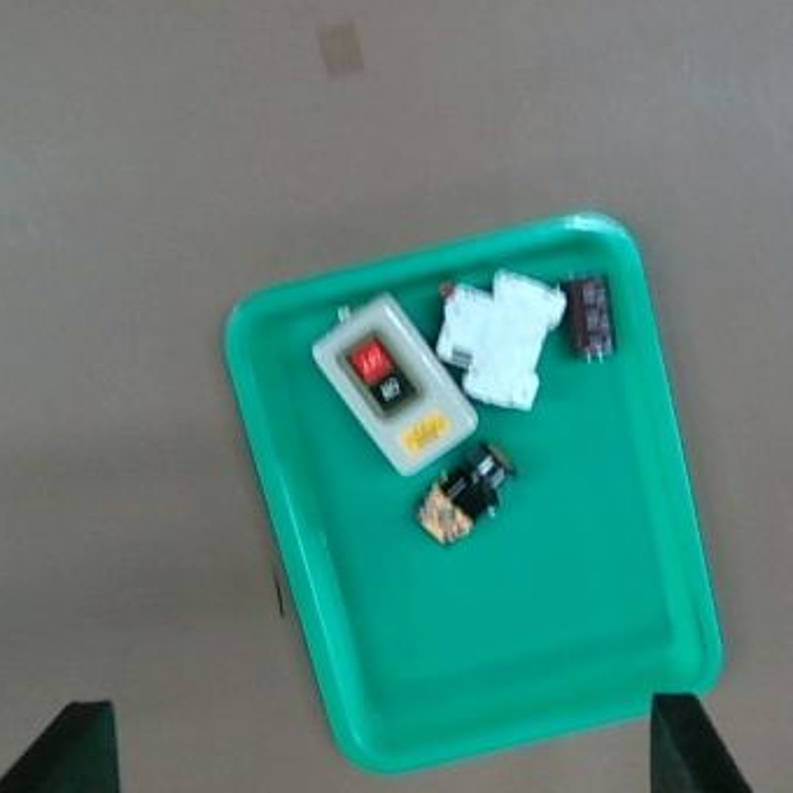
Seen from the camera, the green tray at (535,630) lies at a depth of 61 centimeters.
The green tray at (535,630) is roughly 26 centimeters across.
